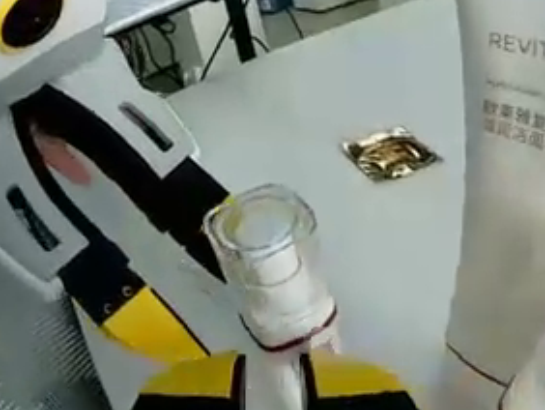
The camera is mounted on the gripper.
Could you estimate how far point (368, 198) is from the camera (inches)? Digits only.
11.5

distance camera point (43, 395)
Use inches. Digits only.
7.6

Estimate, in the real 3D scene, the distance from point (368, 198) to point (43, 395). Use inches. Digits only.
10.1

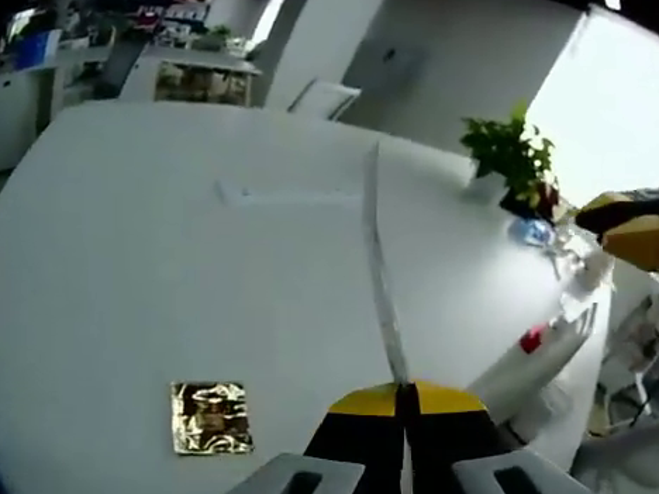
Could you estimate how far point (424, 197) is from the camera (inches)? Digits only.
28.8

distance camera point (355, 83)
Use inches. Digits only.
112.3

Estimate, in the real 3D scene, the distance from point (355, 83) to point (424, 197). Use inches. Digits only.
104.9

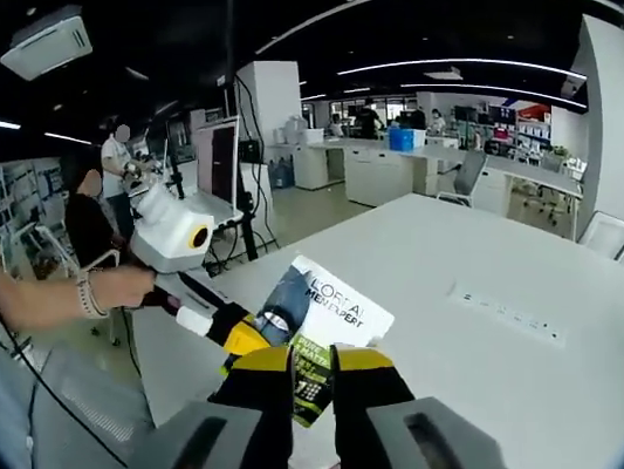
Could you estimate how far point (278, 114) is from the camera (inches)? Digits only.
161.8

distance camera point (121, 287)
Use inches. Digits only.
7.9

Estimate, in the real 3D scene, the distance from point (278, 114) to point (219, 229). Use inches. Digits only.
164.5

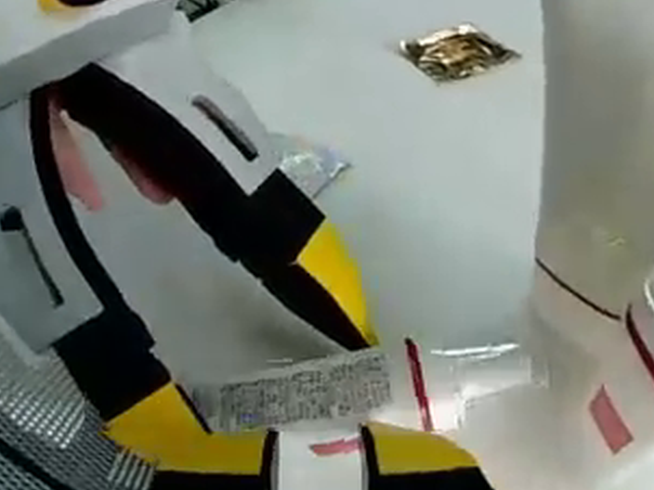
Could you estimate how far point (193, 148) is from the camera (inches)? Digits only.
4.9

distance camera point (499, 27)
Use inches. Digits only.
11.5

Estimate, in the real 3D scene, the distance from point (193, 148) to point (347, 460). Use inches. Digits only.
4.5

